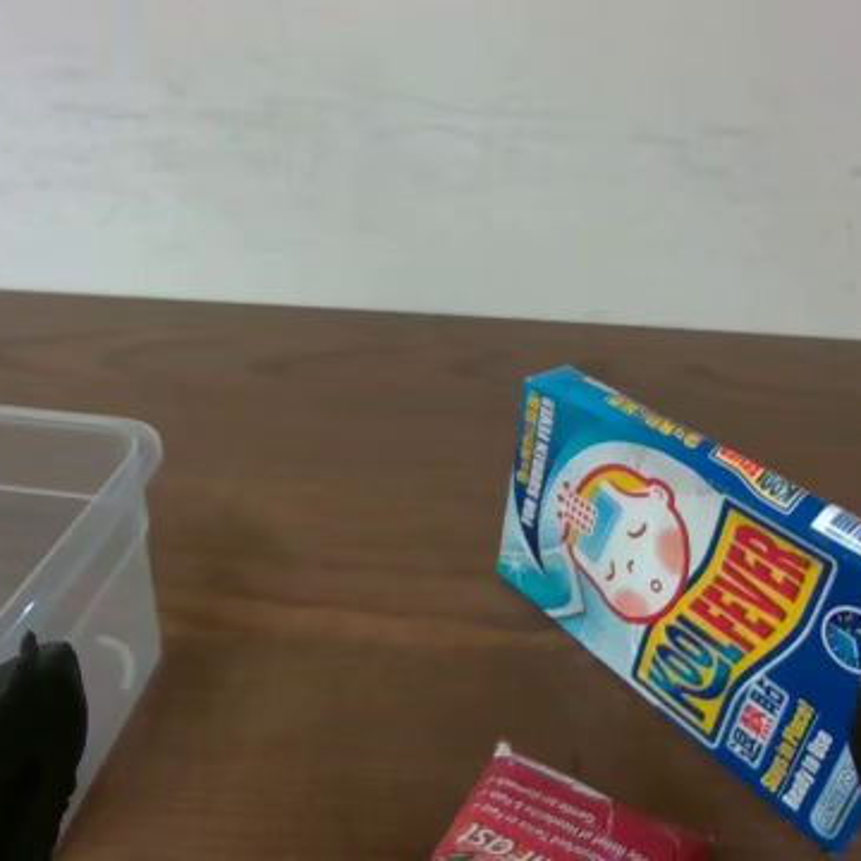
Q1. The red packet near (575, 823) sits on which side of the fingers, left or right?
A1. right

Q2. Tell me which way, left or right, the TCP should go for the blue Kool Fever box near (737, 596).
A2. right

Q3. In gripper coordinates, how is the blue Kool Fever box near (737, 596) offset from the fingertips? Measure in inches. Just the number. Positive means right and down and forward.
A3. +3.6, +3.5, +5.6

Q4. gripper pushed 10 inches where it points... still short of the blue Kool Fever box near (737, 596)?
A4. No

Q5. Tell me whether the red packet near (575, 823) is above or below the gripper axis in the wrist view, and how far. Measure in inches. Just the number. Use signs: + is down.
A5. +4.7

